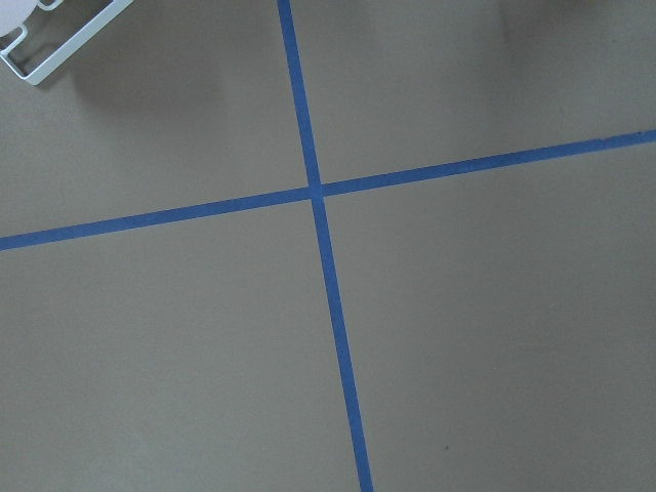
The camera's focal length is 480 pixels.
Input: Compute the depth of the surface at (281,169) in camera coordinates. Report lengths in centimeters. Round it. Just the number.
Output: 37
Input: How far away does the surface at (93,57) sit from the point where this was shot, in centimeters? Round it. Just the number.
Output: 37
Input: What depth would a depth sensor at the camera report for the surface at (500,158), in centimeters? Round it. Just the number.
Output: 38
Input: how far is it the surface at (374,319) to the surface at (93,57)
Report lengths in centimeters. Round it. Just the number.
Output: 30
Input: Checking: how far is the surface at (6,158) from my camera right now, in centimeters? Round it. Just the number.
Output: 37
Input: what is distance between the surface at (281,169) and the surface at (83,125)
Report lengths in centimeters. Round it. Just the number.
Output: 16
